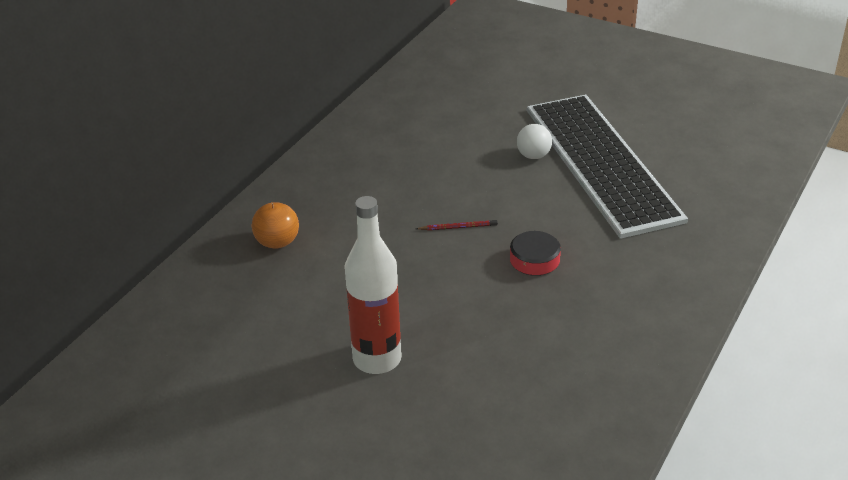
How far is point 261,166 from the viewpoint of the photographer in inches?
90.28

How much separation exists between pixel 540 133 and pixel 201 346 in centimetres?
75.4

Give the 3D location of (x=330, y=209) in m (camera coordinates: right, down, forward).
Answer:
(-0.169, -0.055, 2.100)

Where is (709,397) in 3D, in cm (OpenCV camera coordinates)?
(73.2, 40.4, 297.3)

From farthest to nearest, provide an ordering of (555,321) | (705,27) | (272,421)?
1. (705,27)
2. (555,321)
3. (272,421)

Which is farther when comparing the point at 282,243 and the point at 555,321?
the point at 282,243

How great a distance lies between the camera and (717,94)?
2368 mm

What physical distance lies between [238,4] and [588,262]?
30.30 inches

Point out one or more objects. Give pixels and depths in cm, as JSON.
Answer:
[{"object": "bottle", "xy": [372, 295], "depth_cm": 167.4}, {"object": "ball", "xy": [534, 141], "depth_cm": 216.1}]

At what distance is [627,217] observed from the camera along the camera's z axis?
6.672 feet

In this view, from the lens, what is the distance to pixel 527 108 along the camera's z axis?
2327mm

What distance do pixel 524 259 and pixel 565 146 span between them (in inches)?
14.37

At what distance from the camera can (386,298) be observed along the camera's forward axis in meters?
1.69

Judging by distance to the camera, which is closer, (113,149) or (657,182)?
(113,149)

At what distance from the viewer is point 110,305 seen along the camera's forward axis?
78.76 inches

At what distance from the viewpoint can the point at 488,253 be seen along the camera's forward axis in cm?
199.3

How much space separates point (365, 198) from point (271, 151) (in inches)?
28.78

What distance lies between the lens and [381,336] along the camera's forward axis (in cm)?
172.8
